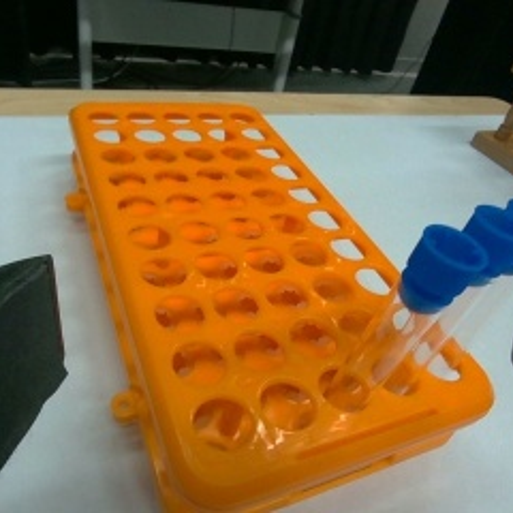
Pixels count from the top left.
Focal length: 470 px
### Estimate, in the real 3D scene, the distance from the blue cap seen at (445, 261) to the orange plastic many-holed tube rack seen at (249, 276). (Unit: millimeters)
Close to 95 mm.

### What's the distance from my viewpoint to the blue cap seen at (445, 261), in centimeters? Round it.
Depth: 11 cm.

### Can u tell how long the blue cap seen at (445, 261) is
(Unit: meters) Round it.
Somewhere around 0.02 m.

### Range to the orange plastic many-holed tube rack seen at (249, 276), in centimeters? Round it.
I'd say 19 cm.

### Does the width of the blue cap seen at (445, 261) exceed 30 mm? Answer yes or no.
no

